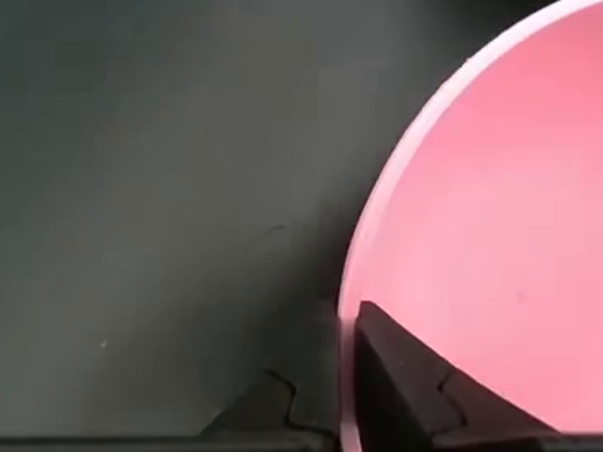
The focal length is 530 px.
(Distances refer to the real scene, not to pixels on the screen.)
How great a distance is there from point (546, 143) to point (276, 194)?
98mm

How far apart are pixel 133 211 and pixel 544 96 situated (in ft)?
0.453

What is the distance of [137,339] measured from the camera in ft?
0.609

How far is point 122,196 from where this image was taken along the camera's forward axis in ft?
0.632

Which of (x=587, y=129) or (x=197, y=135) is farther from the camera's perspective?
(x=197, y=135)

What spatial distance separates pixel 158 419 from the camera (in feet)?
0.598

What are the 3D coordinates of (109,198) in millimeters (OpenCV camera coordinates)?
(-70, -10, 192)

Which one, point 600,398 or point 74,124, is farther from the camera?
point 74,124

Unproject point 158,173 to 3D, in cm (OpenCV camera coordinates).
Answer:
(-5.3, -1.9, 19.5)

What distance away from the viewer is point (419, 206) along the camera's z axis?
124 millimetres

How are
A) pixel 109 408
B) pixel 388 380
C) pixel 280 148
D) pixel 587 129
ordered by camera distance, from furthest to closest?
pixel 280 148, pixel 109 408, pixel 587 129, pixel 388 380

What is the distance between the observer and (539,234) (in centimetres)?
14.0

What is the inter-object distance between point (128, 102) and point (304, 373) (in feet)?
0.511

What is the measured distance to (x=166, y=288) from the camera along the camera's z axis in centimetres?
18.9

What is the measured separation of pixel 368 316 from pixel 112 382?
12.3 centimetres

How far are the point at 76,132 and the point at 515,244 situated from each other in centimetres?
15.4

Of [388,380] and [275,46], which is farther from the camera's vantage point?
[275,46]

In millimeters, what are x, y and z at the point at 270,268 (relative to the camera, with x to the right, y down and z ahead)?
(-12, 16, 195)

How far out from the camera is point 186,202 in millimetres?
195

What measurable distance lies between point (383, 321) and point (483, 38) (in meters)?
0.169

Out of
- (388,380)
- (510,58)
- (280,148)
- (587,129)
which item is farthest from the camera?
(280,148)

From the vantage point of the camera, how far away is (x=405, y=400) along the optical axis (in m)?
0.066

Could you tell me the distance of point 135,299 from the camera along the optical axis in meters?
0.187
